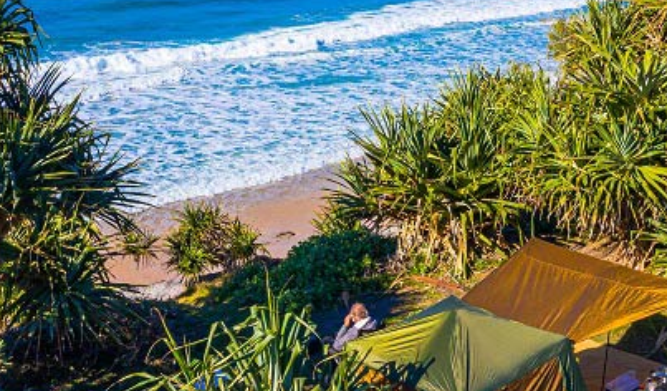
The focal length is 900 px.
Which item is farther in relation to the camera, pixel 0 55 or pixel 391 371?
pixel 0 55

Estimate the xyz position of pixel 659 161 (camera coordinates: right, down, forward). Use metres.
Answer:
(4.07, -0.42, 11.10)

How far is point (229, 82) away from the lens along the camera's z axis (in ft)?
97.4

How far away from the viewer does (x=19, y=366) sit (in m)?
9.70

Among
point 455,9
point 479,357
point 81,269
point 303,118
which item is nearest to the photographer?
point 479,357

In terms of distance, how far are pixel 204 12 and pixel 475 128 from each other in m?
31.1

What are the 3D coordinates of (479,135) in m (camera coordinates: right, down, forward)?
(2.03, -0.84, 12.40)

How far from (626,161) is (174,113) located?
17.2 meters

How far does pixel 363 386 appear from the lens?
6.50m

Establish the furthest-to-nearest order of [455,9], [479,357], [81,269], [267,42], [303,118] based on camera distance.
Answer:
1. [455,9]
2. [267,42]
3. [303,118]
4. [81,269]
5. [479,357]

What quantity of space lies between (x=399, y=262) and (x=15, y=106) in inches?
228

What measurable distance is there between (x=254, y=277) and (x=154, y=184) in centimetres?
770

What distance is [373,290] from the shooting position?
12510 millimetres

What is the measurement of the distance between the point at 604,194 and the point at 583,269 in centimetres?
283

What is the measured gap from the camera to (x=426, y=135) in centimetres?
1237

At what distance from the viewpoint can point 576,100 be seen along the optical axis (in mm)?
11875

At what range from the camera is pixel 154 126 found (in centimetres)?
2453

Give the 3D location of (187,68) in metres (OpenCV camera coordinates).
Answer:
(-5.14, -4.48, 31.76)

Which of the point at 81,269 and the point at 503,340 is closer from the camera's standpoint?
the point at 503,340

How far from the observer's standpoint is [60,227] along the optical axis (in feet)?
28.9

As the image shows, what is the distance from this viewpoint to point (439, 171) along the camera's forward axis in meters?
12.3

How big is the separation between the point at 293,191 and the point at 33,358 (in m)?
10.3

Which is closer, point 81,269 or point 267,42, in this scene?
point 81,269
